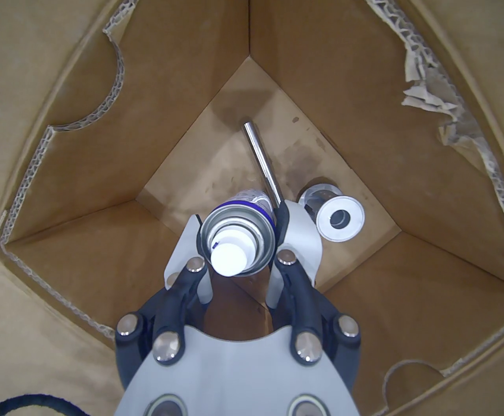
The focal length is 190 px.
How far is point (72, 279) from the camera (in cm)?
12.9
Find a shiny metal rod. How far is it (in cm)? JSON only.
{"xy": [261, 160], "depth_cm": 21.7}
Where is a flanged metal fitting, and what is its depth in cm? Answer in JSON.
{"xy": [337, 217], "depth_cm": 18.8}
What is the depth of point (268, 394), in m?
0.050
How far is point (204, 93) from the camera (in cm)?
18.5
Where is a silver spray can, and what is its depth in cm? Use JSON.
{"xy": [227, 255], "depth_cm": 9.1}
